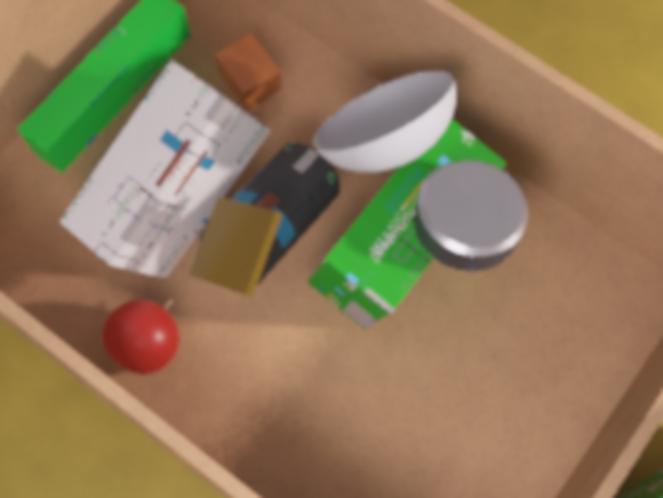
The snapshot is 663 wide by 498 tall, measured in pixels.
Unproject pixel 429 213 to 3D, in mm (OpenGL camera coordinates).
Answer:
(74, 27, -752)

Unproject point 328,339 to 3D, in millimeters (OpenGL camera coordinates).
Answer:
(-2, -78, -869)

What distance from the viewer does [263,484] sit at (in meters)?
0.83

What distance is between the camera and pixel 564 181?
2.887ft

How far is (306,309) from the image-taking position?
87.8cm

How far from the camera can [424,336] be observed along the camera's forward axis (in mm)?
871

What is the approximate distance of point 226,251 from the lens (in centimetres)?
78.5

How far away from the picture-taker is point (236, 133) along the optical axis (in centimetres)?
82.3

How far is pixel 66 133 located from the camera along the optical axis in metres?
0.89

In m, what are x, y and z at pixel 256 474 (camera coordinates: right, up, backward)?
(-0.062, -0.187, -0.830)

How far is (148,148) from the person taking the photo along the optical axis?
0.80m

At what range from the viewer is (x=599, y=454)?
762 millimetres
